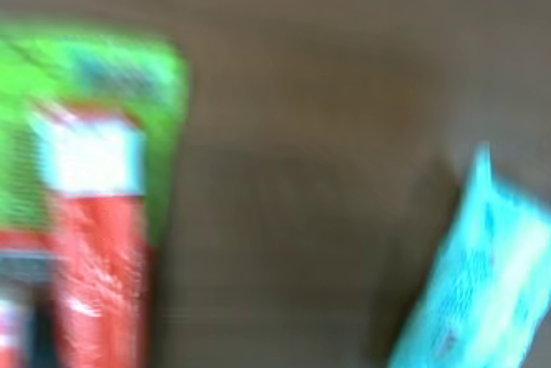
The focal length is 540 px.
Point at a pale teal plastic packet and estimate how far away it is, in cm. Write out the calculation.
Location: (510, 246)
Edges: (436, 264), (547, 311)
Apparent size = sqrt((547 - 436)^2 + (311 - 264)^2) = 121 px
True size: about 6.8 cm
Distance from the camera = focal length * true size / apparent size = 540 * 6.8 / 121 = 30.3 cm
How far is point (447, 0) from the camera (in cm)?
29.5
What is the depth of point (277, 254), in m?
0.267
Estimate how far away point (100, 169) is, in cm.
20.0
